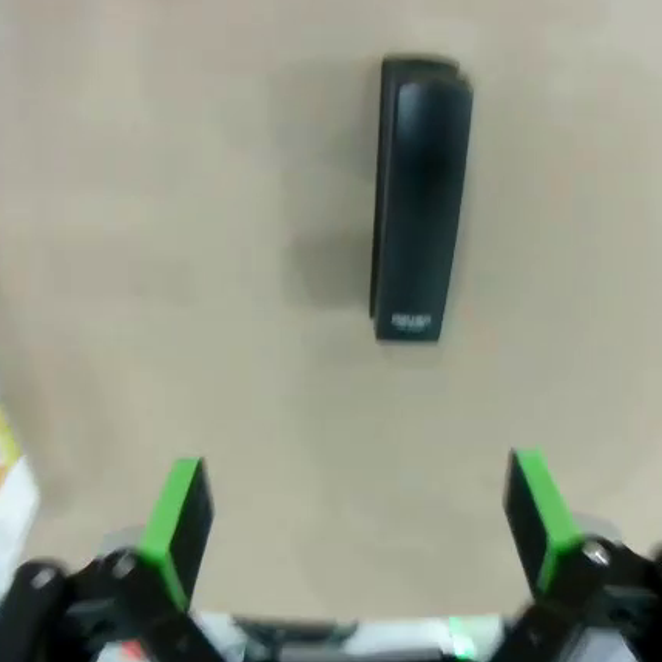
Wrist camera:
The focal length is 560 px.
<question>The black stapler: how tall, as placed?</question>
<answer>5.5cm</answer>
